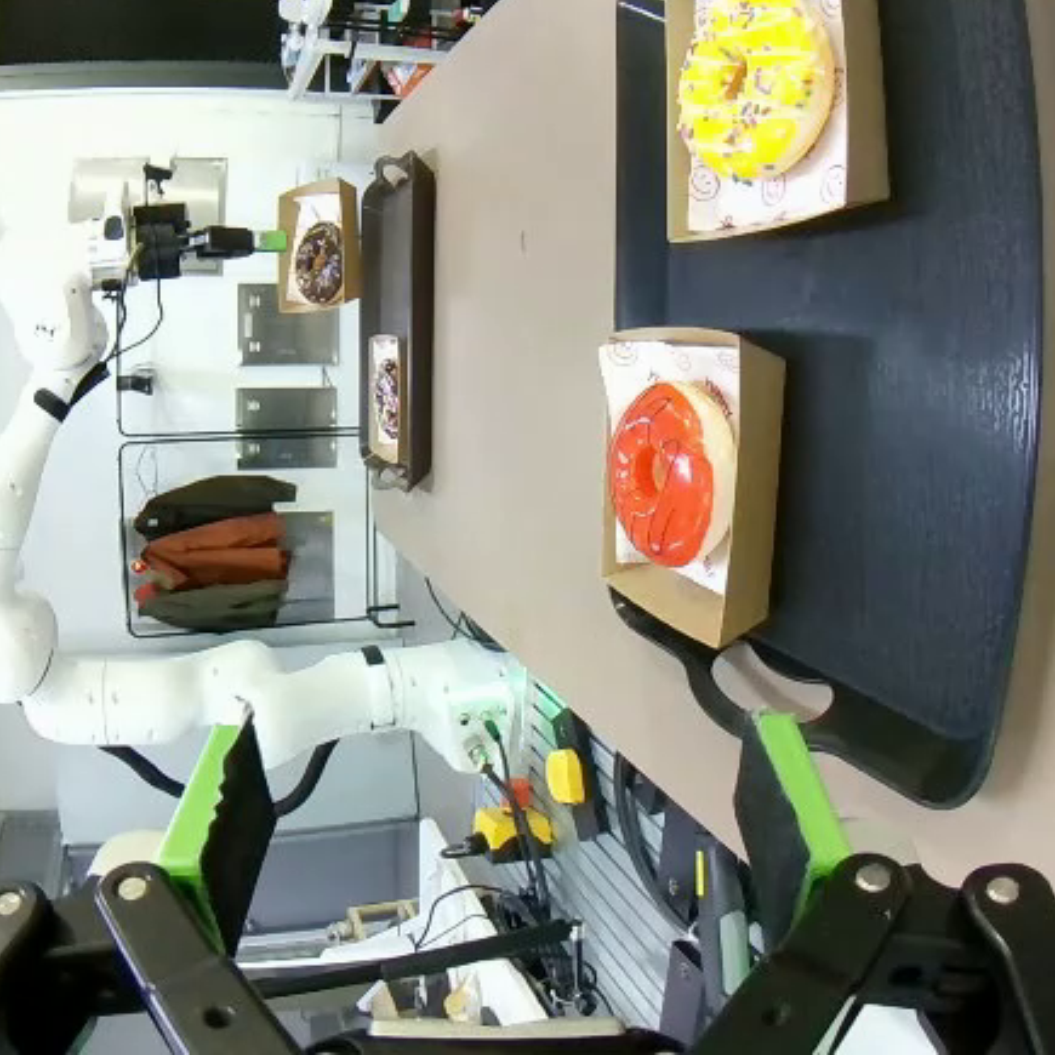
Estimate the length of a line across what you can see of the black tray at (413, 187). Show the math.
Real size ≈ 41.2 cm
Edges: (394, 486), (399, 158)
Size in the image = √((399 - 394)² + (486 - 158)²) = 328 px
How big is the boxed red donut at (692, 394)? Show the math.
Real size ≈ 15.3 cm
Edges: (692, 328), (692, 636)
Size in the image = 636 - 328 = 308 px
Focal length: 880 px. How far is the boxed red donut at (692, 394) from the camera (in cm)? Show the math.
Depth = focal length · real size / size in the image = 880 · 15.3 / 308 = 43.7 cm
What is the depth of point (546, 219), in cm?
65.6
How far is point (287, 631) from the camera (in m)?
4.42
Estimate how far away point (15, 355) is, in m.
3.86
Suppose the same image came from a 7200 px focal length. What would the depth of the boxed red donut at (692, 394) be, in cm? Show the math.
Depth = focal length · real size / size in the image = 7200 · 15.3 / 308 = 357.7 cm
